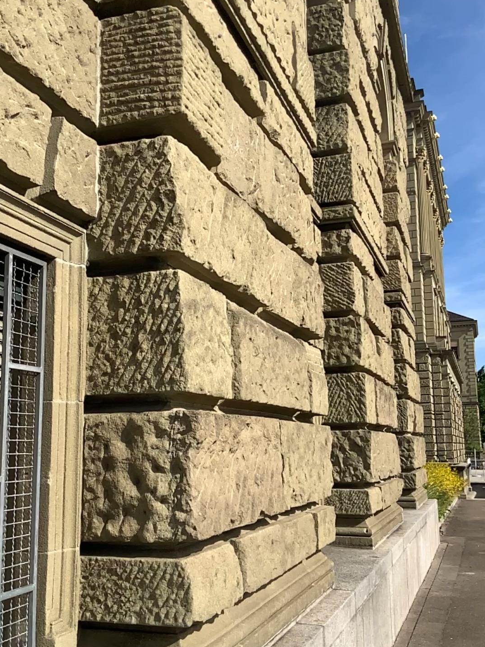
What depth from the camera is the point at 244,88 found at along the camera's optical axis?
3651 mm

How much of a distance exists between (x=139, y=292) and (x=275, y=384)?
3.89ft

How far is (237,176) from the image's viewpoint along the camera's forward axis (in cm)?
345

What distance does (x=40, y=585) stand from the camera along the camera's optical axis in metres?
2.40

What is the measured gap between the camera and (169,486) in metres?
2.45

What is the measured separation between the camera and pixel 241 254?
3.31 meters

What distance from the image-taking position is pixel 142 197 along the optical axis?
265 cm

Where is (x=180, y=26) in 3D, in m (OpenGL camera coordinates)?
(-0.24, 1.15, -2.84)

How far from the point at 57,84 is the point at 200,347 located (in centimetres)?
105

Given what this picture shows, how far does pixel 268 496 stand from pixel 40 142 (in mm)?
1826

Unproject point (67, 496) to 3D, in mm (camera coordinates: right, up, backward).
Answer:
(-604, -599, -2491)

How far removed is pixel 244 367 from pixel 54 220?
3.48 feet

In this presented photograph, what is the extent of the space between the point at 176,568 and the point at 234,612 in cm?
52

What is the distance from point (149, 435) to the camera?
251 cm

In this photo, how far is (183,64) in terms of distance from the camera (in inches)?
110

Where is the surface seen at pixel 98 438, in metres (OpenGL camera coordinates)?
(-0.50, -0.40, -2.52)

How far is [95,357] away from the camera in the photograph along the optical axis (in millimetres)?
2568
